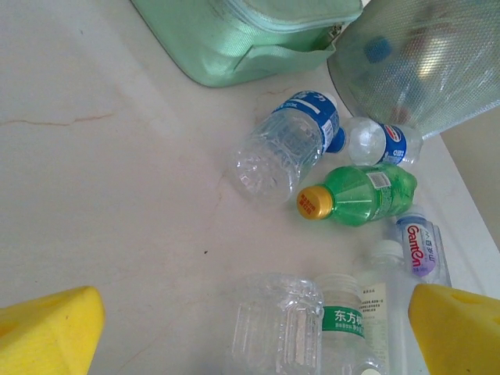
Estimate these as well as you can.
Does the green bottle measure more than 4 cm in width? (yes/no) yes
For the green label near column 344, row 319 to end up horizontally centred in the image, which way sideways does it need to move? left
The location of the green label near column 344, row 319: how do I move the green bottle near column 358, row 195 there, using the camera's left/right, up/down and forward/back? [centimeters] left by 2.8 cm, then down by 9.2 cm, then back by 5.4 cm
